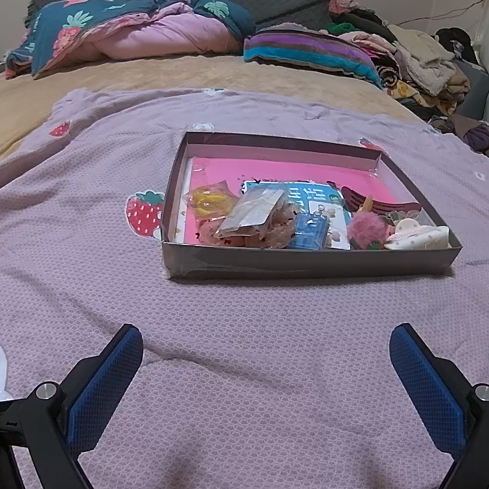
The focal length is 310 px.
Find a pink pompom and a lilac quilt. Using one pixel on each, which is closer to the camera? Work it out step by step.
Pink pompom: at (366, 229), depth ≈ 28.0 cm
Lilac quilt: at (264, 424), depth ≈ 17.1 cm
Compare the depths: 17.1 < 28.0
Closer to the camera: lilac quilt
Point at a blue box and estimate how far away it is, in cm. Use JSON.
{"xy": [311, 231], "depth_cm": 26.8}
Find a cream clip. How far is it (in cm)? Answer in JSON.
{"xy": [418, 238], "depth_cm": 27.7}
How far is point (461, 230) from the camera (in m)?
0.37
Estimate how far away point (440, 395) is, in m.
0.07
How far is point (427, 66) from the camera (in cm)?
139.8
